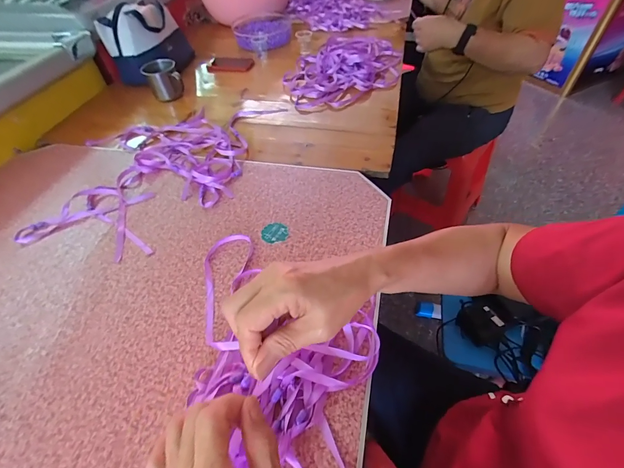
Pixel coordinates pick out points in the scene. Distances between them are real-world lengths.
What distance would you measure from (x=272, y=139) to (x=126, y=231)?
1.122 ft

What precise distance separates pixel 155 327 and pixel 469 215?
1.342 metres

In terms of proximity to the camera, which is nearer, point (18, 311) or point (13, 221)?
point (18, 311)

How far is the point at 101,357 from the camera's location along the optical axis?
0.405 metres

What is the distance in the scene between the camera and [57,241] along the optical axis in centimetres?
53.8

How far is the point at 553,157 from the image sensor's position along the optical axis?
151.6 centimetres

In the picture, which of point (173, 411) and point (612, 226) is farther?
point (173, 411)

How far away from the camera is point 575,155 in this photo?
150.2 centimetres

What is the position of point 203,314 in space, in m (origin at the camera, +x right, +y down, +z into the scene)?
(-0.150, 0.111, 0.437)

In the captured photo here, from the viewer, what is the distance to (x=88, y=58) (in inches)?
33.84

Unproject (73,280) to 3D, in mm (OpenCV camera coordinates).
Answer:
(-364, 71, 483)

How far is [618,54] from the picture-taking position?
1588 millimetres

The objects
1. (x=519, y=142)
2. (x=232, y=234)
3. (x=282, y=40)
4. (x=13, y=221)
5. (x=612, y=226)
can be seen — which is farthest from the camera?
(x=519, y=142)

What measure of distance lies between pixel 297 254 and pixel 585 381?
0.349 metres

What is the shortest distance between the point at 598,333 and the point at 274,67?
995 mm

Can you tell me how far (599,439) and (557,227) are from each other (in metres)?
0.185

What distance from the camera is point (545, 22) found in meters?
0.692

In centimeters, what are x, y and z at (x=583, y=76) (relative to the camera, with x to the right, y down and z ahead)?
(141.3, -82.0, 164.8)

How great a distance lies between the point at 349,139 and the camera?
0.675m

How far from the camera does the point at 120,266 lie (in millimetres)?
497

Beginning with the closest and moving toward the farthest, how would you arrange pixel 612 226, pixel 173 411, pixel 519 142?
pixel 612 226, pixel 173 411, pixel 519 142

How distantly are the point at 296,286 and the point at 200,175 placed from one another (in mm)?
433

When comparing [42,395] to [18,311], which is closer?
[42,395]
